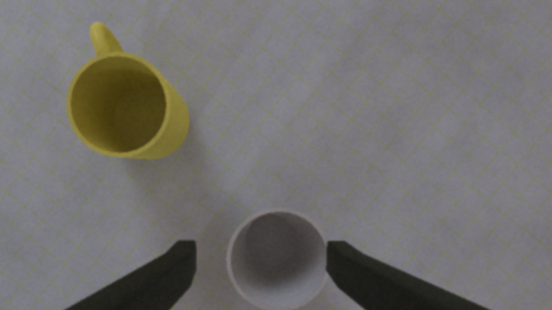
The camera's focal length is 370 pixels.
Straight-line range from the fingertips to the cup at pixel (277, 258): 0.187 metres.
Pointing the fingers straight at the mug at pixel (125, 103) calls for a shift of 0.113 metres left and 0.085 metres up.
In the pointing direction, the distance still to close between the jaws and the spot at pixel (192, 88) is 0.190 metres.
The approach-axis offset between the TCP and the mug at pixel (125, 103) is 0.186 metres.
The approach depth from the fingertips to the spot at pixel (299, 57) is about 0.191 metres.
Relative to the jaws, the side-to-side position of the spot at pixel (299, 57) is 0.045 metres right.
The TCP must translate sideways to align with the spot at pixel (192, 88), by 0.053 metres left.
